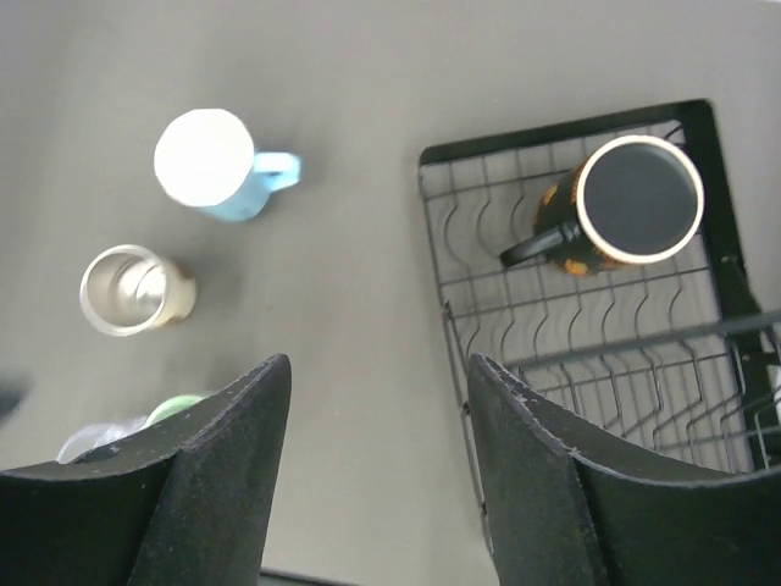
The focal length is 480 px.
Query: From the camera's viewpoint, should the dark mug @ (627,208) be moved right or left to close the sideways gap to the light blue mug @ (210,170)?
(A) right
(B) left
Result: (B)
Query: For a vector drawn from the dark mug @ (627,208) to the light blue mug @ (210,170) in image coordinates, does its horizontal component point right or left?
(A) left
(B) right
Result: (A)
